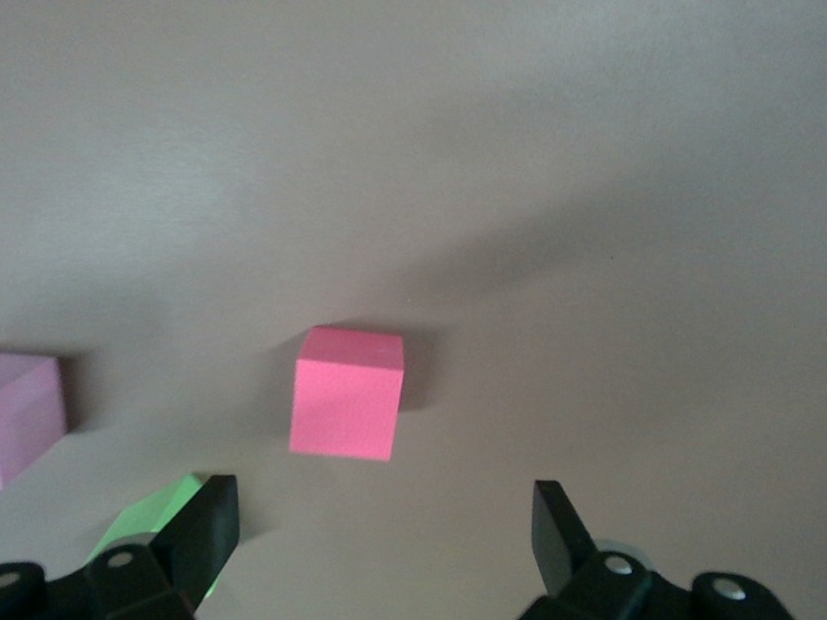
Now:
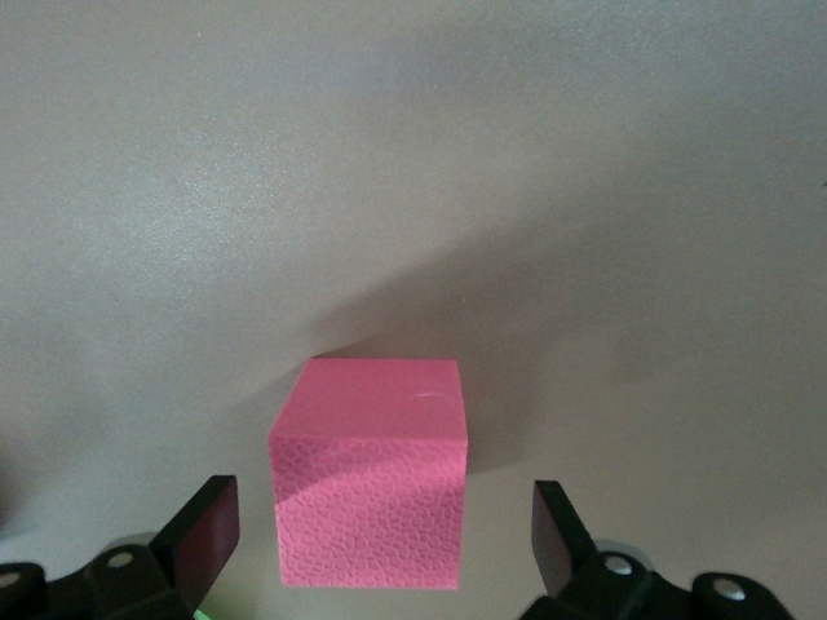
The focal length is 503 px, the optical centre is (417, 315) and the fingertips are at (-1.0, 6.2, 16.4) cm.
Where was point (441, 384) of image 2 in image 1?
[391, 346]
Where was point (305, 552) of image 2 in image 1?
[308, 428]
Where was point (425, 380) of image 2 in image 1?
[382, 344]
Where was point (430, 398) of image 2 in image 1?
[385, 352]
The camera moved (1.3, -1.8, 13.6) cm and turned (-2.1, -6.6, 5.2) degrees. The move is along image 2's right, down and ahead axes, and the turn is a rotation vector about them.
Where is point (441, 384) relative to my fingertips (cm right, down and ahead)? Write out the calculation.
Same point in image 1: (391, 346)
Lens distortion: small
Corrected for the turn = (391, 346) rotated by (2.1, 6.6, -5.2) degrees = (451, 327)
Shift in y = 327 - 384 = -57 px
Pixels from centre = 327 - 315 = 12 px
Depth = (focal length * move down - pixels from centre * move ahead) / shift = (503 * (-1.8) - 12 * 13.6) / (-57) = (-905.4 - 163.2) / (-57) = -1068.6 / (-57) = 18.7 cm
Right of the camera = (x - centre x) * depth / focal length = (441 - 417) * 18.7 / 503 = 0.9 cm
Down from the camera = (y - centre y) * depth / focal length = (384 - 315) * 18.7 / 503 = 2.6 cm
From the fingertips = (right, down, depth) - fingertips = (0.9, 2.6, 18.7) - (-1.0, 6.2, 16.4) = (1.9, -3.6, 2.3) cm
Between the fingers? no
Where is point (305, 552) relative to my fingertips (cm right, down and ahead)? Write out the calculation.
Same point in image 1: (308, 428)
Lens distortion: small
Corrected for the turn = (308, 428) rotated by (2.1, 6.6, -5.2) degrees = (377, 414)
Shift in y = 414 - 552 = -138 px
Pixels from centre = 414 - 315 = 99 px
Depth = (focal length * move down - pixels from centre * move ahead) / shift = (503 * (-1.8) - 99 * 13.6) / (-138) = (-905.4 - 1346.4) / (-138) = -2251.8 / (-138) = 16.3 cm
Right of the camera = (x - centre x) * depth / focal length = (305 - 417) * 16.3 / 503 = -3.6 cm
Down from the camera = (y - centre y) * depth / focal length = (552 - 315) * 16.3 / 503 = 7.7 cm
From the fingertips = (right, down, depth) - fingertips = (-3.6, 7.7, 16.3) - (-1.0, 6.2, 16.4) = (-2.6, 1.5, -0.1) cm
Between the fingers? maybe
